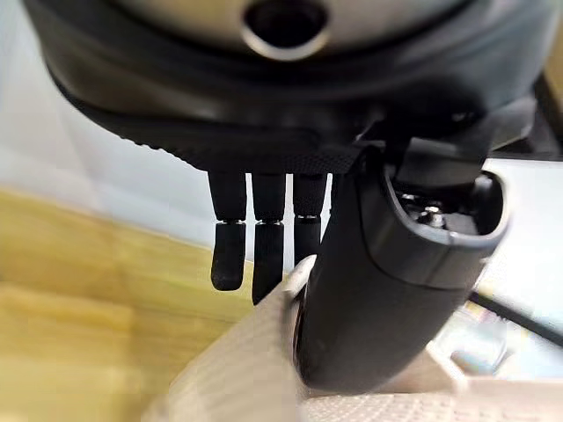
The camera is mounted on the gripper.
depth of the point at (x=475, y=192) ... 57mm
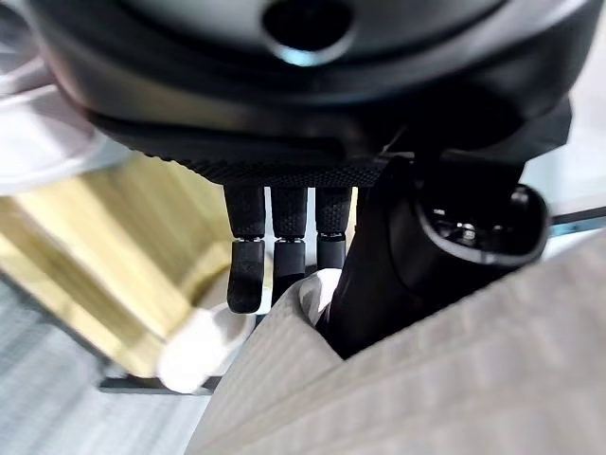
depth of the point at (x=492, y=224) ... 56mm
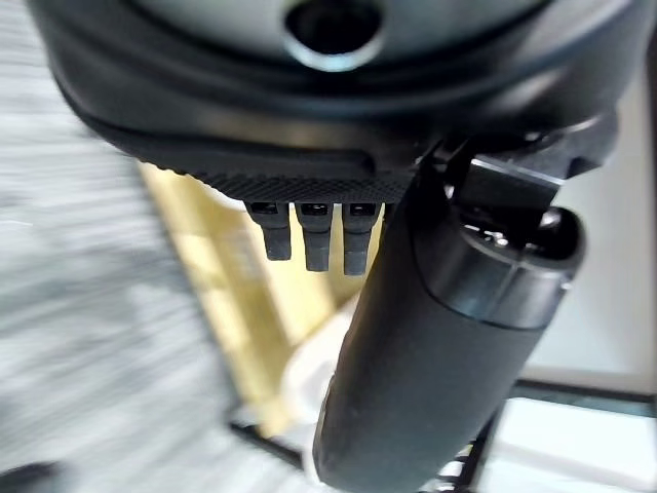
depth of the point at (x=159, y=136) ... 53mm
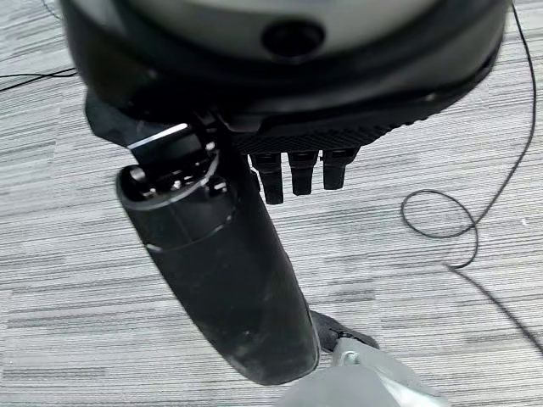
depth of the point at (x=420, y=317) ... 554mm
